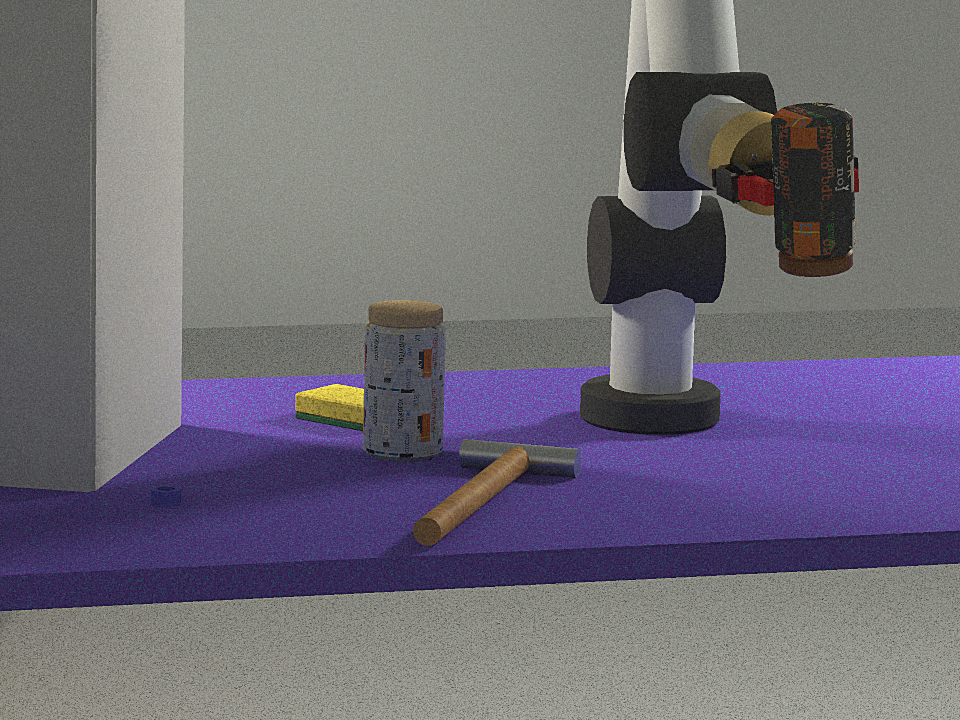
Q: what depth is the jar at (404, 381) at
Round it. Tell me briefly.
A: Approximately 3.2 m.
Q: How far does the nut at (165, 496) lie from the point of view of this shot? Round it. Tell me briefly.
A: It's about 3.0 m away.
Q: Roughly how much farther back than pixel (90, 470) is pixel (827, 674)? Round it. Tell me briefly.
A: Close to 2.3 m.
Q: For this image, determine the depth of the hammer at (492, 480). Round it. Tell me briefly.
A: Roughly 3.0 m.
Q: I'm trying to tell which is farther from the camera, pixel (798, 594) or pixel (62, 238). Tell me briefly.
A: Probably pixel (798, 594).
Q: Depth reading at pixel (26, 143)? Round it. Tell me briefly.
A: Its depth is about 3.0 m.
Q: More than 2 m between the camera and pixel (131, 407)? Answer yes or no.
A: yes
